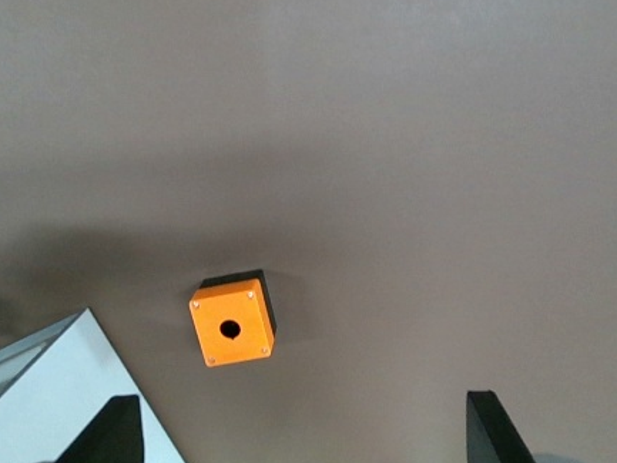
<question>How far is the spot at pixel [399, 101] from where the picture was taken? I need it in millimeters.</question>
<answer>Approximately 577 millimeters</answer>
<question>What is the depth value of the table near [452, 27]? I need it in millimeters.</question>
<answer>Approximately 551 millimeters</answer>
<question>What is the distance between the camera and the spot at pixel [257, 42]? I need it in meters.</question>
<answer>Approximately 0.567 meters</answer>
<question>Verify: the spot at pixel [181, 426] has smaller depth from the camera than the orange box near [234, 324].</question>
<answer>No</answer>
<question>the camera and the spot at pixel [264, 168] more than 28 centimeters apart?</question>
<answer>Yes</answer>
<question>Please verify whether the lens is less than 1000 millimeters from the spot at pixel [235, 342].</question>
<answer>Yes</answer>
